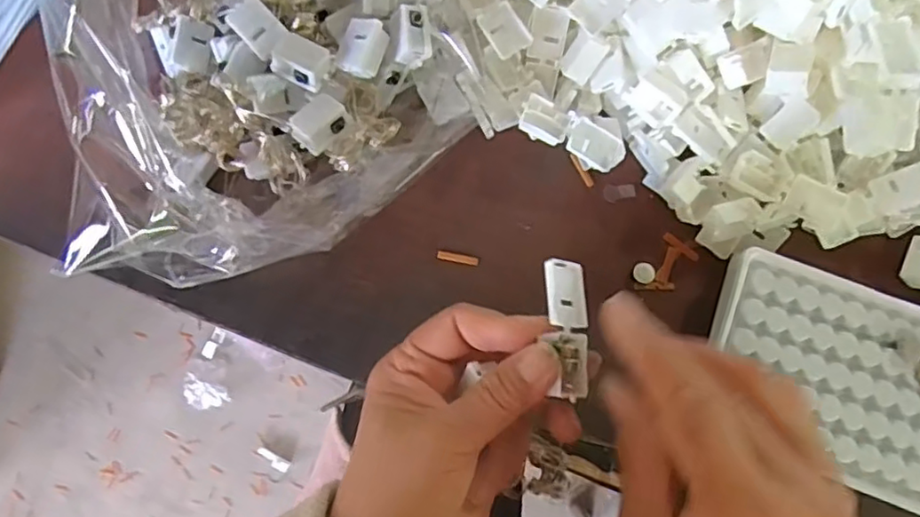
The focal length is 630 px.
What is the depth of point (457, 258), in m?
0.337
